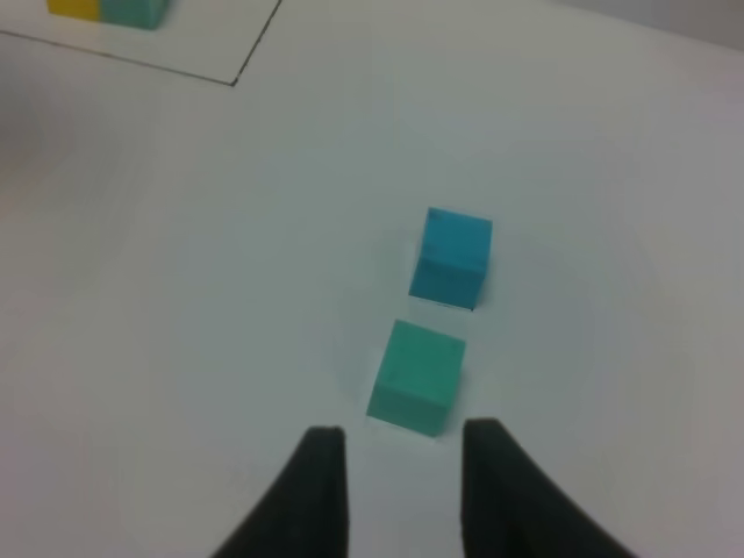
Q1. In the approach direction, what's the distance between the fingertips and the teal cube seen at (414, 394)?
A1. 206 mm

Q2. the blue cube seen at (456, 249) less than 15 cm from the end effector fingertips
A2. no

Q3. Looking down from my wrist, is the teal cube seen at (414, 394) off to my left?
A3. no

